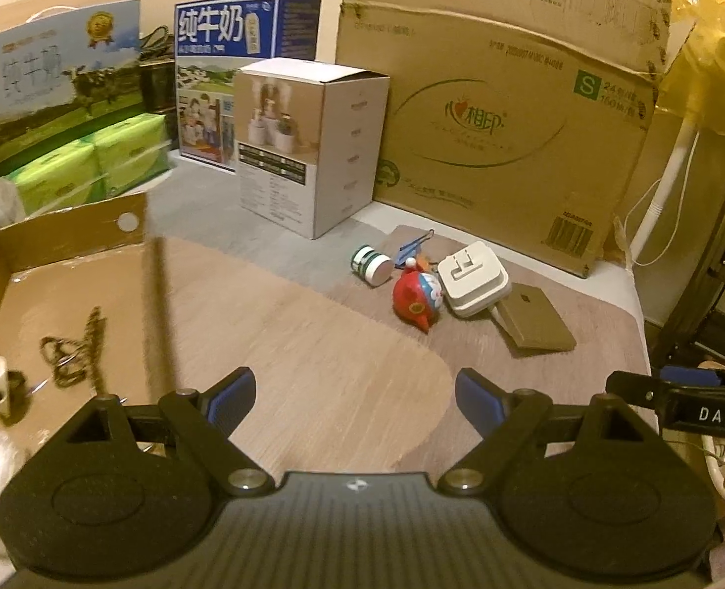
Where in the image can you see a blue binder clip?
(412, 250)

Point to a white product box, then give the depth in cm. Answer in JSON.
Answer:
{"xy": [312, 145], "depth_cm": 34.1}

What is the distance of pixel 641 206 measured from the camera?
2.379 ft

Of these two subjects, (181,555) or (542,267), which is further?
(542,267)

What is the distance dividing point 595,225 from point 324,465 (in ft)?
1.311

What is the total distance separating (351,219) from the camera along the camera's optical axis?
1.502ft

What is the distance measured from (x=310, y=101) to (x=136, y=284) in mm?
247

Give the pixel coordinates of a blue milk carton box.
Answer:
(237, 63)

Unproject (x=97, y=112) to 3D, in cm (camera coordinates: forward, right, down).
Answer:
(38.8, -38.9, -26.4)

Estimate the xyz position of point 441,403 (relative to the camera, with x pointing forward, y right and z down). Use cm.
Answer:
(27.5, 6.2, 8.5)

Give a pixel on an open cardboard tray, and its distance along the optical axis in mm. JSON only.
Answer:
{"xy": [70, 227], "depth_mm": 306}

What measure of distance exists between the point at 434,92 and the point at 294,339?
12.49 inches

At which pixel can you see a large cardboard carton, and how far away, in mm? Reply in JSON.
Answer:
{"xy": [504, 113], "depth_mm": 358}

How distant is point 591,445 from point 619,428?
0.066ft

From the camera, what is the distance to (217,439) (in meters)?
0.072

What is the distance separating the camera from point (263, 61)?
364 millimetres

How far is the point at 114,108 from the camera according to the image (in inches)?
16.15

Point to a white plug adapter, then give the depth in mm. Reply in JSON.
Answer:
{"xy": [473, 278], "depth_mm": 332}

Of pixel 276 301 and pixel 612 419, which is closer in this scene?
pixel 612 419

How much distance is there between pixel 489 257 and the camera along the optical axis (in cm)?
33.6

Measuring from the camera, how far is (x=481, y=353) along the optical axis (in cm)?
31.9

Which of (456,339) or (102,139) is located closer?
(456,339)

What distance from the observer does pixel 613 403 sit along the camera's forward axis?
0.262 ft
